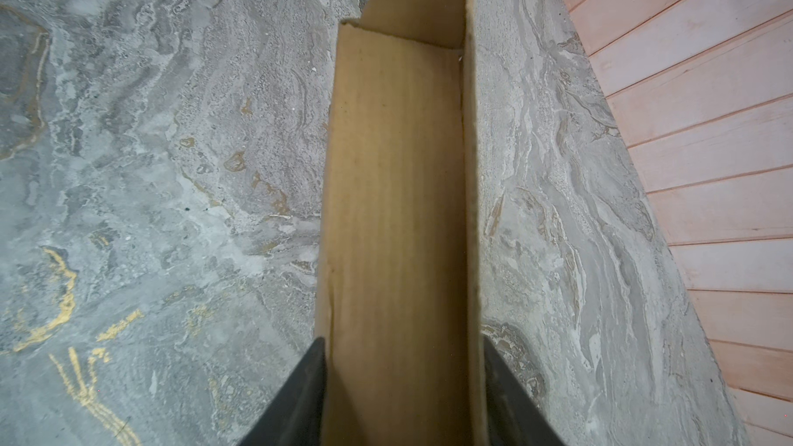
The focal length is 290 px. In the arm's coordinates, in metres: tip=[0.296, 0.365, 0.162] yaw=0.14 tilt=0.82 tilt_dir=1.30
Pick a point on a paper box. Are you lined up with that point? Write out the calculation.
Paper box: at (399, 246)
Spot straight below the gripper: (395, 353)
Offset right in the picture: about -0.003 m
Offset up in the picture: about 0.031 m
Picture right, in the arm's axes = (cos(yaw), sin(yaw)) = (cos(0.14), sin(0.14)) = (0.990, 0.140)
Picture up, in the arm's axes = (-sin(yaw), cos(yaw)) = (-0.140, 0.990)
Move = offset right * picture right + offset up * picture up = -0.003 * (0.990, 0.140) + 0.031 * (-0.140, 0.990) = (-0.007, 0.030) m
New position = tip + move = (0.296, 0.365) + (-0.007, 0.030) = (0.289, 0.395) m
Distance to move = sqrt((-0.007)^2 + 0.030^2) = 0.031 m
Lined up (within 0.02 m)? 0.031 >= 0.02, so no
